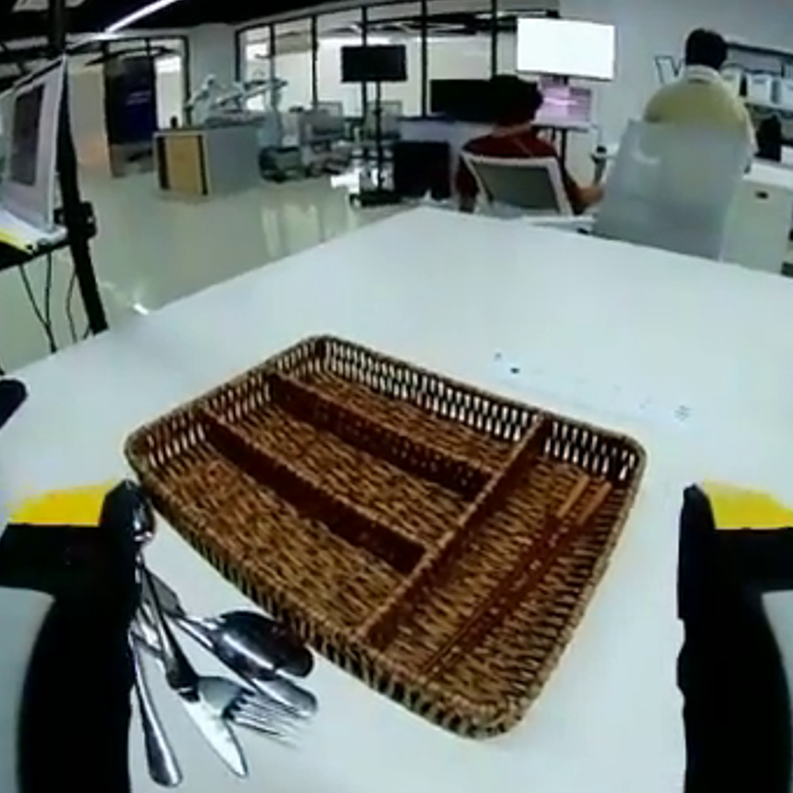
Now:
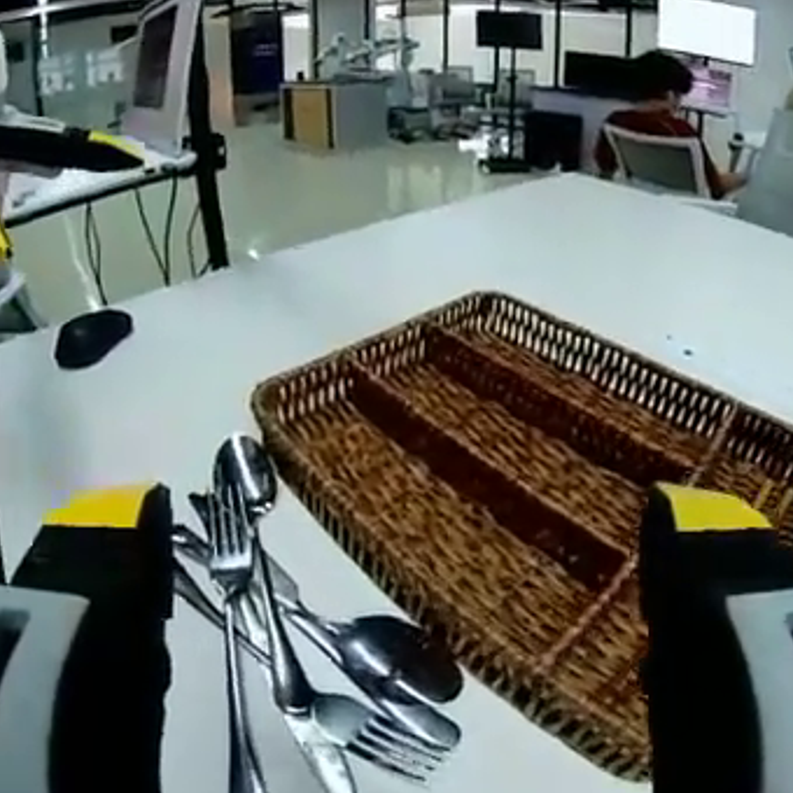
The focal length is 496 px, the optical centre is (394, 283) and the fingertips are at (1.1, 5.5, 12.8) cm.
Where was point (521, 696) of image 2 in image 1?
[356, 668]
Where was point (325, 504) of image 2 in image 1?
[190, 529]
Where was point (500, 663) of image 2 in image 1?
[338, 643]
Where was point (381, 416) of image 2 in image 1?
[233, 453]
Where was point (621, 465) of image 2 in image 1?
[438, 476]
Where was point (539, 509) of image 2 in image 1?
[358, 519]
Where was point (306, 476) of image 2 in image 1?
[171, 507]
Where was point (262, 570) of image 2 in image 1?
[148, 584]
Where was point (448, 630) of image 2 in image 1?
[296, 620]
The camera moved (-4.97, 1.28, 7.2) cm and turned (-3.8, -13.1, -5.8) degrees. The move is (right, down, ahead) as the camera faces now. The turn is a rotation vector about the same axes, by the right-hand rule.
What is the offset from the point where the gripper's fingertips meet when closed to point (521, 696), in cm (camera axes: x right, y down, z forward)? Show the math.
In image 1: (356, 668)
Lens distortion: too large to triangulate
Depth ≈ 16.4 cm
Right of the camera ≈ 5.9 cm
Down from the camera ≈ 19.2 cm
Offset = (right, down, depth) − fingertips = (5.9, 19.2, 16.4) − (1.1, 5.5, 12.8) = (4.8, 13.7, 3.6) cm
Would the fingertips close on that exact spot? no
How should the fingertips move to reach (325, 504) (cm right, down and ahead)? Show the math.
In image 1: (190, 529)
Lens distortion: too large to triangulate
Depth ≈ 26.4 cm
Right of the camera ≈ -4.0 cm
Down from the camera ≈ 12.8 cm
Offset = (right, down, depth) − fingertips = (-4.0, 12.8, 26.4) − (1.1, 5.5, 12.8) = (-5.1, 7.3, 13.6) cm
Would the fingertips close on that exact spot? no
